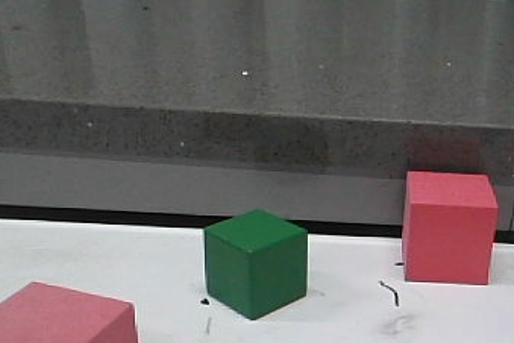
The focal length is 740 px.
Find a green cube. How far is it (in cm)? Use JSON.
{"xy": [255, 251], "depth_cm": 44.5}
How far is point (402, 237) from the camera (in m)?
0.579
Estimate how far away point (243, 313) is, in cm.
46.5
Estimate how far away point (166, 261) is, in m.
0.526
